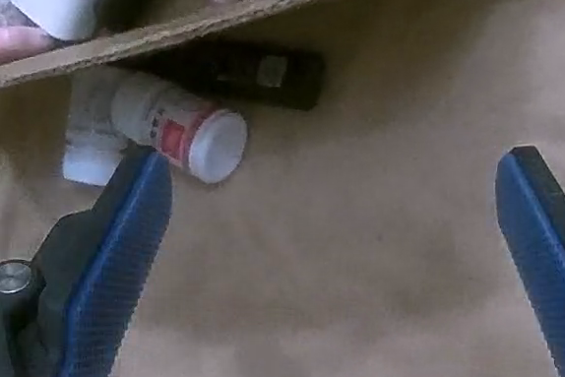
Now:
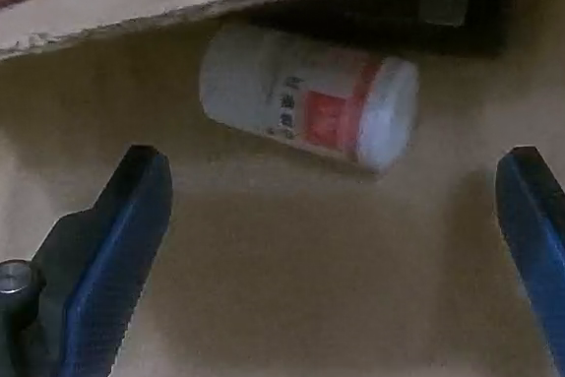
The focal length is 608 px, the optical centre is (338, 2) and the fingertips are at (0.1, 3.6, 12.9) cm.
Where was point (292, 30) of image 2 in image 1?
[176, 82]
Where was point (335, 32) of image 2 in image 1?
[206, 88]
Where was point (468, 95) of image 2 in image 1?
[290, 136]
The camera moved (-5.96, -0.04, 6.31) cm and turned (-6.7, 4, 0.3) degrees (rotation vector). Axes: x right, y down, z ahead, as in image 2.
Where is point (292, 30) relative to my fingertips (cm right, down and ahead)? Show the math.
Match in image 1: (176, 82)
Lens distortion: small
Corrected for the turn = (176, 82) rotated by (6.7, -4, -0.3) degrees = (131, 12)
Parallax in x = 131 - 292 = -161 px
Pixels from centre = 131 - 338 = -207 px
Depth = (focal length * move right - pixels from centre * move ahead) / parallax = (608 * (-5.96) - (-207) * 6.31) / (-161) = (-3623.68 - (-1306.17)) / (-161) = -2317.51 / (-161) = 14.4 cm
Right of the camera = (x - centre x) * depth / focal length = (292 - 338) * 14.4 / 608 = -1.1 cm
Down from the camera = (y - centre y) * depth / focal length = (30 - 2) * 14.4 / 608 = 0.7 cm
From the fingertips = (right, down, depth) - fingertips = (-1.1, 0.7, 14.4) - (0.1, 3.6, 12.9) = (-1.2, -2.9, 1.5) cm
Between the fingers? no
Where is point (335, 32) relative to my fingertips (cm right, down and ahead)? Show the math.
Match in image 1: (206, 88)
Lens distortion: small
Corrected for the turn = (206, 88) rotated by (6.7, -4, -0.3) degrees = (163, 18)
Parallax in x = 163 - 335 = -172 px
Pixels from centre = 163 - 338 = -175 px
Depth = (focal length * move right - pixels from centre * move ahead) / parallax = (608 * (-5.96) - (-175) * 6.31) / (-172) = (-3623.68 - (-1104.25)) / (-172) = -2519.43 / (-172) = 14.6 cm
Right of the camera = (x - centre x) * depth / focal length = (335 - 338) * 14.6 / 608 = -0.1 cm
Down from the camera = (y - centre y) * depth / focal length = (32 - 2) * 14.6 / 608 = 0.7 cm
From the fingertips = (right, down, depth) - fingertips = (-0.1, 0.7, 14.6) - (0.1, 3.6, 12.9) = (-0.2, -2.9, 1.7) cm
Between the fingers? no
